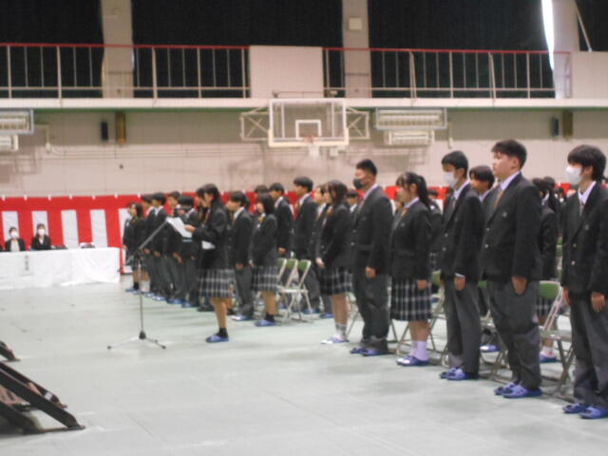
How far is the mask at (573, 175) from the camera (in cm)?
700.0
